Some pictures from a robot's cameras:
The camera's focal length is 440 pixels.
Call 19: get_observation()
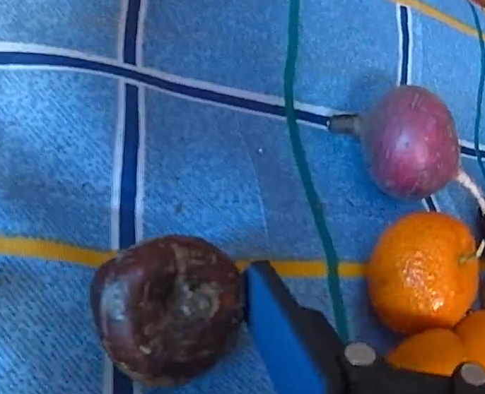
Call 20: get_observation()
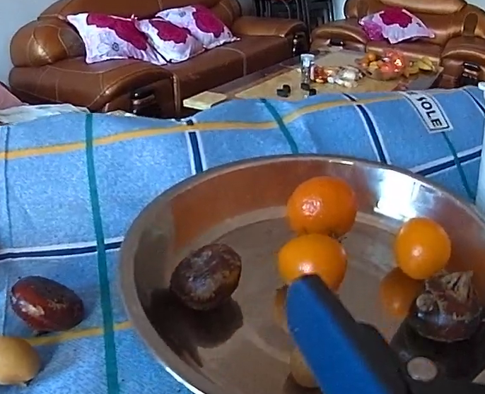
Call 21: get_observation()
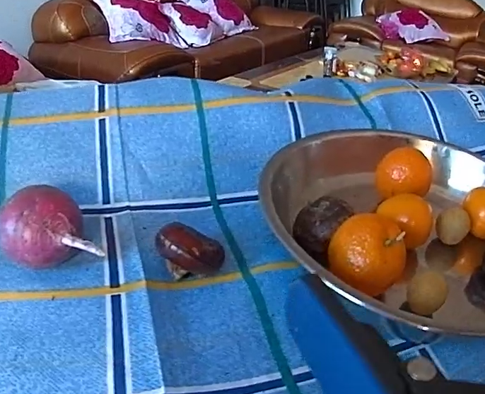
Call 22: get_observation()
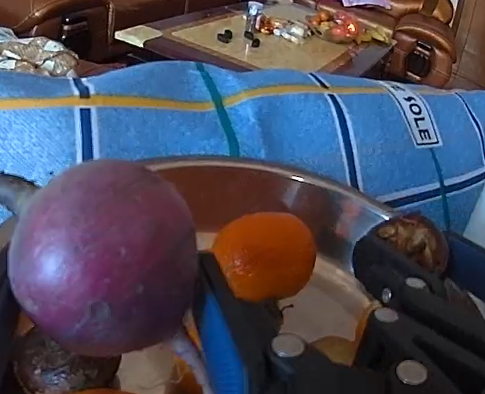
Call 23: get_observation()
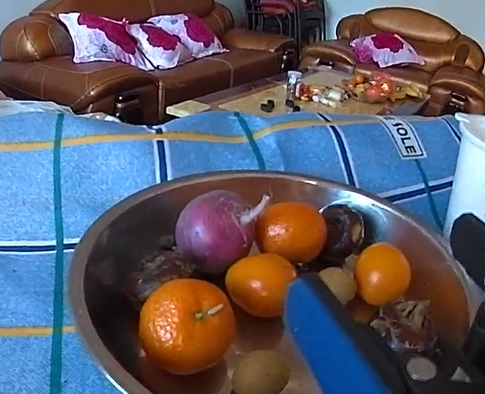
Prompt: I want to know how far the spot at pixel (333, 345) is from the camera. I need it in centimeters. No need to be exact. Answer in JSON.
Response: {"result_cm": 9}

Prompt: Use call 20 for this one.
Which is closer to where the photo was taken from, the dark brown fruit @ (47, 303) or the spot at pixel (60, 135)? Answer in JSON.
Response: {"result": "dark brown fruit @ (47, 303)"}

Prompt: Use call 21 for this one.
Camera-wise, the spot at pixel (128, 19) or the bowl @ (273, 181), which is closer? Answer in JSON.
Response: {"result": "bowl @ (273, 181)"}

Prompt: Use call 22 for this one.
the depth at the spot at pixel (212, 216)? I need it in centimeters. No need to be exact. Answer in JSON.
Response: {"result_cm": 22}

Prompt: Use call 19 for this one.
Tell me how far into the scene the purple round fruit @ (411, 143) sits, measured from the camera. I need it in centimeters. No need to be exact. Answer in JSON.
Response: {"result_cm": 17}

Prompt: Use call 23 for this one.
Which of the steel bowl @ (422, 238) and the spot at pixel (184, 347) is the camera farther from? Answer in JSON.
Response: {"result": "steel bowl @ (422, 238)"}

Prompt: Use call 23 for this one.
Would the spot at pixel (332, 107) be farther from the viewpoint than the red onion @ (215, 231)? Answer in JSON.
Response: {"result": true}

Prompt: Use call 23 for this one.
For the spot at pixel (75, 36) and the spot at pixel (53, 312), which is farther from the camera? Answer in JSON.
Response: {"result": "spot at pixel (75, 36)"}

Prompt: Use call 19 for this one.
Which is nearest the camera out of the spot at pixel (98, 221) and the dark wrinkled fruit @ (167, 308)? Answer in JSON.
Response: {"result": "dark wrinkled fruit @ (167, 308)"}

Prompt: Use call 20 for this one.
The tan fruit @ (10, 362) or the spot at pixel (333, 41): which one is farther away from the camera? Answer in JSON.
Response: {"result": "spot at pixel (333, 41)"}

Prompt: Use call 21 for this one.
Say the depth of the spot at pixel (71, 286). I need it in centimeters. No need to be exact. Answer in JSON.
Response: {"result_cm": 23}

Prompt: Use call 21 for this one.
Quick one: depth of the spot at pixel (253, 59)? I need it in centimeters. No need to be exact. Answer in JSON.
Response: {"result_cm": 264}

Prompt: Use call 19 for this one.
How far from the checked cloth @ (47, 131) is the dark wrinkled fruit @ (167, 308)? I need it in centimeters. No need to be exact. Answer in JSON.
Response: {"result_cm": 8}

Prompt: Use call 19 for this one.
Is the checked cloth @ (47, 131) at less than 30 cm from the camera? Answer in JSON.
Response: {"result": true}

